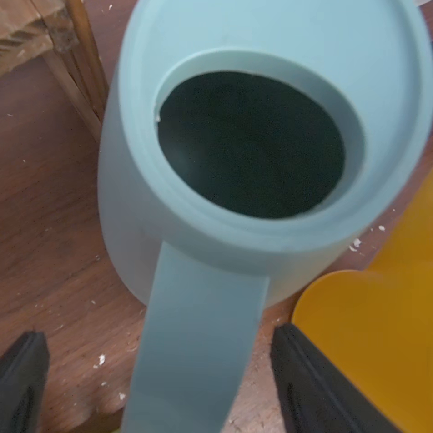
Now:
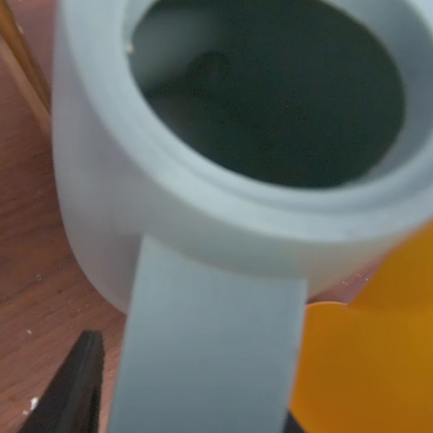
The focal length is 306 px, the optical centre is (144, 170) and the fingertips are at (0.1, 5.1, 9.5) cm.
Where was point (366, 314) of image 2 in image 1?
[381, 274]
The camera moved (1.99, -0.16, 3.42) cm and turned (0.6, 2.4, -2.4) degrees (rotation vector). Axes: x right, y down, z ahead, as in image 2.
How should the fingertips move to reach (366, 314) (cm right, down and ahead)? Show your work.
Match in image 1: (381, 274)
Lens distortion: small
Without the rotation = (381, 274) rotated by (-0.6, -2.4, 2.4) degrees = (358, 284)
Shift in y = 284 - 314 = -30 px
Pixels from centre = 284 - 170 = 114 px
Depth = (focal length * move down - pixels from centre * move ahead) / shift = (306 * (-0.16) - 114 * 3.42) / (-30) = (-48.96 - 389.88) / (-30) = -438.84 / (-30) = 14.6 cm
Right of the camera ≈ 10.6 cm
Down from the camera ≈ 6.5 cm
From the fingertips = (right, down, depth) - fingertips = (10.6, 6.5, 14.6) - (0.1, 5.1, 9.5) = (10.5, 1.4, 5.1) cm
Between the fingers? no
